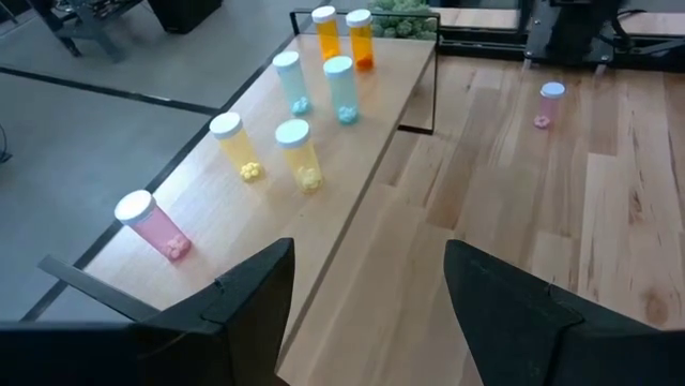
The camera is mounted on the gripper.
**Question:** With image x growing to the right, if the target is the yellow bottle at [293, 140] and the gripper is at the pink bottle at [139, 213], is the error (target x minus gripper x) negative or positive?
**Answer:** positive

**Question:** Consider two statements: the yellow bottle at [293, 140] is to the right of the pink bottle at [139, 213], and the yellow bottle at [293, 140] is to the left of the pink bottle at [139, 213]. Which statement holds, the second claim or the first claim?
**Answer:** the first claim

